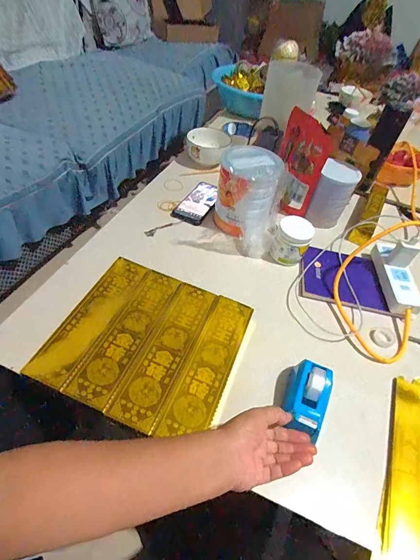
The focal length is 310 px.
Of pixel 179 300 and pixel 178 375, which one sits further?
pixel 179 300

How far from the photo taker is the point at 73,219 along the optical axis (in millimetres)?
1236

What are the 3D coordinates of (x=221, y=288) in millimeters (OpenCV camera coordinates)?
(25, 18, 651)

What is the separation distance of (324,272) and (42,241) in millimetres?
1017

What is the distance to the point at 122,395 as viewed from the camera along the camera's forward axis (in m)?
0.428

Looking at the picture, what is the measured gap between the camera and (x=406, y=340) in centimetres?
56.7

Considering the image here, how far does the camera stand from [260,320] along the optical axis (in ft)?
1.913

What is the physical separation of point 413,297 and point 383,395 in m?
0.217

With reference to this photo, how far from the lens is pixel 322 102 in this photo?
1.324 metres

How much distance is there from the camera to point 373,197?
0.824 m

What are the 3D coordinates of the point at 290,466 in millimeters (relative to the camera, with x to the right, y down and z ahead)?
(101, 233, 387)

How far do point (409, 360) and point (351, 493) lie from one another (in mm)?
243

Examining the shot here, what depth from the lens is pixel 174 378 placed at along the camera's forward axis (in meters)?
0.451

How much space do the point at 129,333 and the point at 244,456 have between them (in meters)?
0.253

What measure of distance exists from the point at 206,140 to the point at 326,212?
0.418m

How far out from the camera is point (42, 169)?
42.40 inches

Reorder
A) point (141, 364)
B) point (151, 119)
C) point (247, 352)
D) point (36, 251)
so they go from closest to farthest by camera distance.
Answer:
point (141, 364)
point (247, 352)
point (36, 251)
point (151, 119)

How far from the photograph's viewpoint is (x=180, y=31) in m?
1.994

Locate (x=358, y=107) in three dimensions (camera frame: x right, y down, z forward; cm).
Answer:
(62.5, -72.7, 130.8)

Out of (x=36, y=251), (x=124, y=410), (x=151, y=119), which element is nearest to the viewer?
(x=124, y=410)

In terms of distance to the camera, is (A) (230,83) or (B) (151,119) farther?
(B) (151,119)

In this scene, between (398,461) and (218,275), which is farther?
(218,275)

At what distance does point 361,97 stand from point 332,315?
3.798ft
